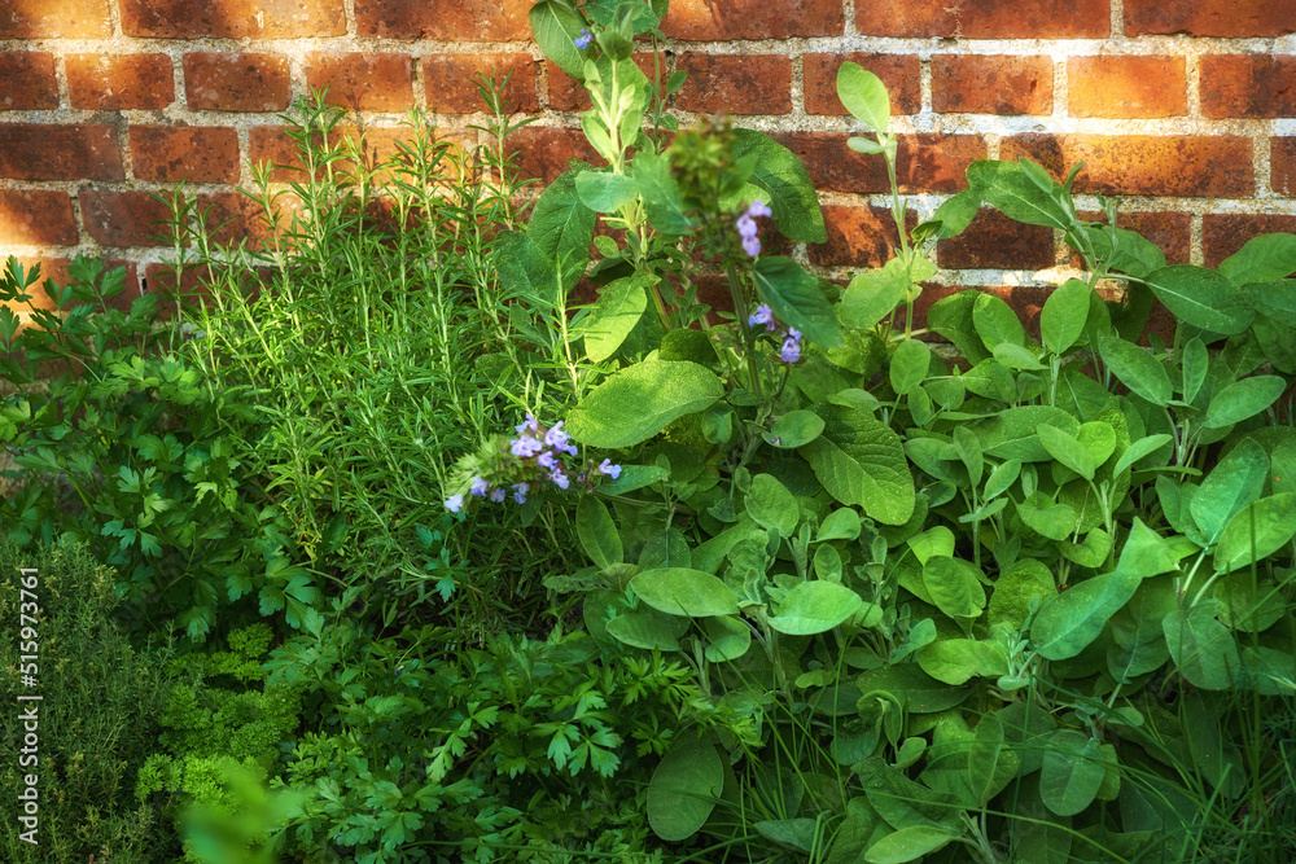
> Is the brick at (x=1145, y=163) the larger one, or is the broad green leaf at (x=642, y=403)?
(A) the brick
(B) the broad green leaf
A
> Could a parallel gripper set to 0.04 metres close around the broad green leaf at (x=642, y=403)?
(A) Yes
(B) No
B
> Tell me which of the brick at (x=1145, y=163) and the broad green leaf at (x=642, y=403) is more distant from the lens.
(A) the broad green leaf
(B) the brick
B
> Checking: how far is the brick at (x=1145, y=163) from the broad green leaf at (x=642, y=403)?
(A) 0.500 metres
(B) 0.916 metres
A
